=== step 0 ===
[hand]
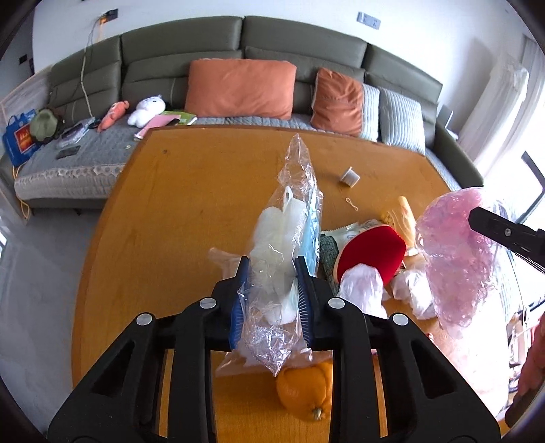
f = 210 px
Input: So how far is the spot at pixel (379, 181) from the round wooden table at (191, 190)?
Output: 32.5 cm.
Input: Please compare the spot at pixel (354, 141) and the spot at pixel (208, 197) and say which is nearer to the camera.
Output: The spot at pixel (208, 197).
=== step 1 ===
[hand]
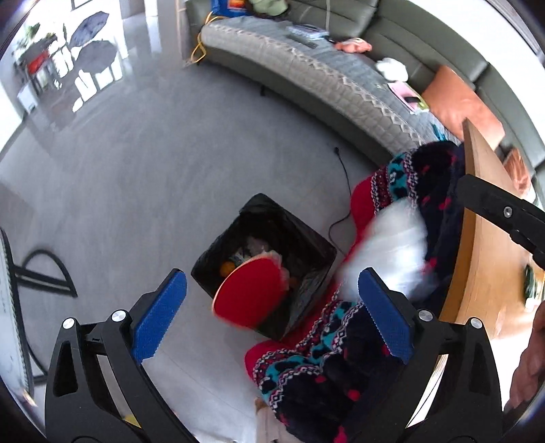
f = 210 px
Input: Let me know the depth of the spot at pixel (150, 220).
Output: 76.8 cm.
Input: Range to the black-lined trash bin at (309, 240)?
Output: 61.3 cm.
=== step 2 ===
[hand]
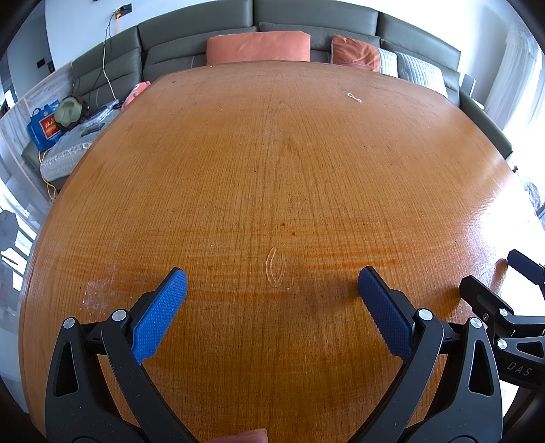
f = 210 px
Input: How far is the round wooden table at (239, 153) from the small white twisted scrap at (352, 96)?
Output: 21.6 cm.
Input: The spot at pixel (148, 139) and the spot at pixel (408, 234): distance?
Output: 27.6 cm.
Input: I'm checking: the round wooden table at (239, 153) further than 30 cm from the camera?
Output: No.
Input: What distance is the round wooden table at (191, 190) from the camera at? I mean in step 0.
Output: 27.5 cm.
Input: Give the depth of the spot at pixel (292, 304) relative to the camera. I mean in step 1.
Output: 57.8 cm.
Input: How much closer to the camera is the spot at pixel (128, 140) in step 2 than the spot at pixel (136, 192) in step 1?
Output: 59.3 cm.
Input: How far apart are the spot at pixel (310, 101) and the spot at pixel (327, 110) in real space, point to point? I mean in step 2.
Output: 3.1 cm.
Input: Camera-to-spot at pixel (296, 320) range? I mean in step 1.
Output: 52.7 cm.
